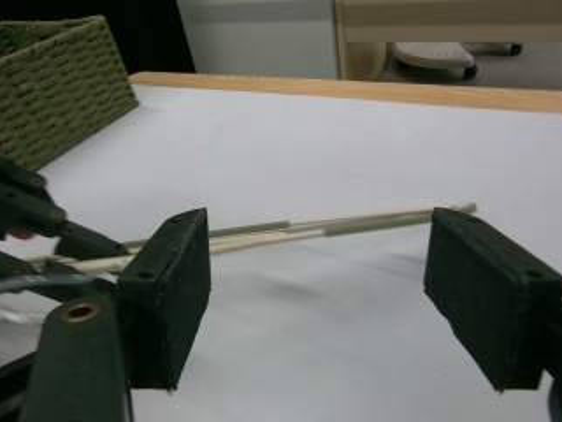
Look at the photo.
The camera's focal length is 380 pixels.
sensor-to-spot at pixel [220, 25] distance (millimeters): 1633
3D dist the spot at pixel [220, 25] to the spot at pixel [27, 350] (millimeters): 1640
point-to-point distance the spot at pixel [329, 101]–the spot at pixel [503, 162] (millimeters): 214
